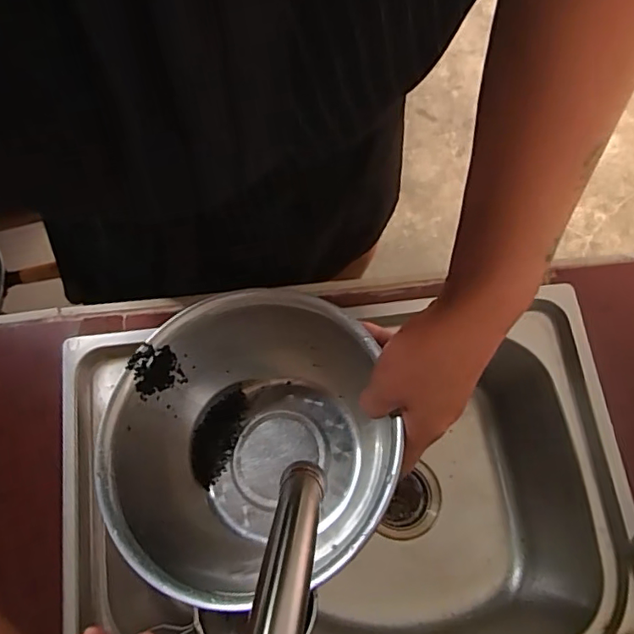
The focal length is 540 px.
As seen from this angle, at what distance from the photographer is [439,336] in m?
0.32

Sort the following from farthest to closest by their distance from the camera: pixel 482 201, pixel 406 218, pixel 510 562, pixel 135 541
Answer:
pixel 406 218 > pixel 510 562 > pixel 135 541 > pixel 482 201

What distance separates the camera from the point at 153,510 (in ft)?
1.35

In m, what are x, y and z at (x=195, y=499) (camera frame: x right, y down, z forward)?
(-0.102, 0.155, 0.448)

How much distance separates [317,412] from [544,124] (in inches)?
11.20

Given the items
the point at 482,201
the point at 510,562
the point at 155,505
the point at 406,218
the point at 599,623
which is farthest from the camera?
the point at 406,218

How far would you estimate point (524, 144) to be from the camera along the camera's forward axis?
302 millimetres

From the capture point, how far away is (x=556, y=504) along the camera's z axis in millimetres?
662

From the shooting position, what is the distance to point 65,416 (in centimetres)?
56.0

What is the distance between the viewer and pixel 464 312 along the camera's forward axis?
31.3 centimetres

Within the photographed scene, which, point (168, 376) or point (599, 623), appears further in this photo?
point (599, 623)

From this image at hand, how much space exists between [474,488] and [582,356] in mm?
241

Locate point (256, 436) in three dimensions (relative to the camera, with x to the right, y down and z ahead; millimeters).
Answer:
(-55, 108, 484)

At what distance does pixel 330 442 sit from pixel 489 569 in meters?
0.39

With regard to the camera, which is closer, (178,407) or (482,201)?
(482,201)

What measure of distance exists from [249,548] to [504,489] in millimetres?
413

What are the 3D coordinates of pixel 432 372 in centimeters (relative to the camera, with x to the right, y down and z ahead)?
(6.8, 3.3, 32.1)

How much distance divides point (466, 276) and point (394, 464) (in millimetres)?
130

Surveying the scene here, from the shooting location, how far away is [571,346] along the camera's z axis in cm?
61.1

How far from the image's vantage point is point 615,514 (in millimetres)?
554

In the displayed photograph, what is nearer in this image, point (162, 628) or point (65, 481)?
point (162, 628)

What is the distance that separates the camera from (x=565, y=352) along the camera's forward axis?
61.6 centimetres

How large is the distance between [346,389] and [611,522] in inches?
12.85
